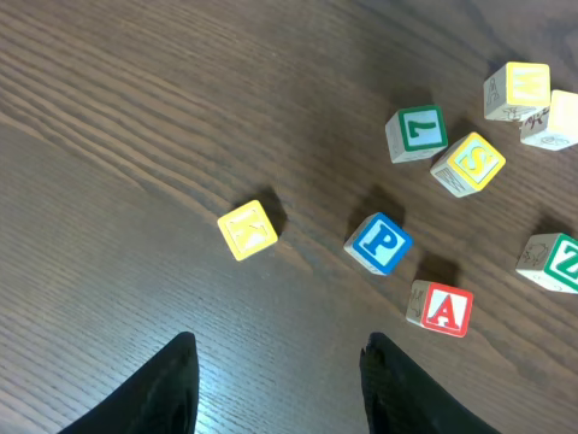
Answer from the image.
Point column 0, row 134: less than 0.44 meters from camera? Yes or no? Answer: Yes.
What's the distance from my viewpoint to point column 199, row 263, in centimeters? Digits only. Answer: 27.6
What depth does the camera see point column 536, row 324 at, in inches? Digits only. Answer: 11.1
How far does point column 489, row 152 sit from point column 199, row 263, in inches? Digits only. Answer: 8.3
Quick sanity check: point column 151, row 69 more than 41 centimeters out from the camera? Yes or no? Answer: No.
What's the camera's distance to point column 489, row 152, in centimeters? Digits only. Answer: 26.2
